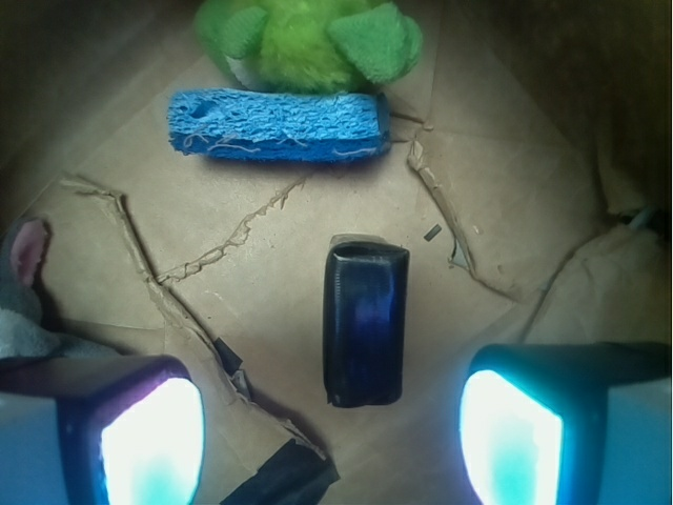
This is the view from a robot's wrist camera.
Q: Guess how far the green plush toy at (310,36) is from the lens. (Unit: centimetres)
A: About 8.5 cm
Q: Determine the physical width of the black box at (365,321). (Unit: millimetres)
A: About 23 mm
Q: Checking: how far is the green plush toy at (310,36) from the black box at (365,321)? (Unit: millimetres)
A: About 76 mm
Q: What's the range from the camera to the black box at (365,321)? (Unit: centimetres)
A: About 9.7 cm
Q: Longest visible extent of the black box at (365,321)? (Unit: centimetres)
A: About 4.8 cm
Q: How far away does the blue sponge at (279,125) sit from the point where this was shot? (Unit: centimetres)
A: About 10.6 cm
